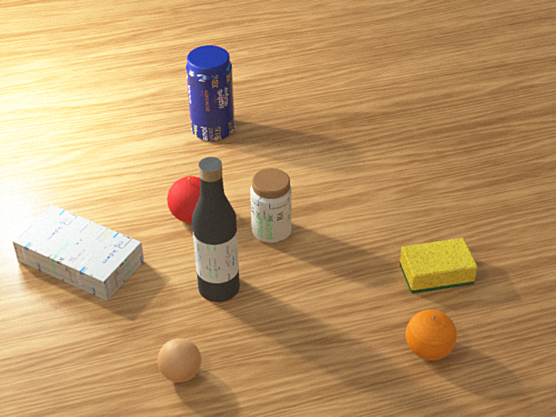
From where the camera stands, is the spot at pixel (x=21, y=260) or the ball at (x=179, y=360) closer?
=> Closer: the ball at (x=179, y=360)
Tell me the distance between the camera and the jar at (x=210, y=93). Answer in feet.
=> I'd estimate 5.0 ft.
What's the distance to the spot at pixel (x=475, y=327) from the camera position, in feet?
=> The spot at pixel (x=475, y=327) sits about 4.2 ft away.
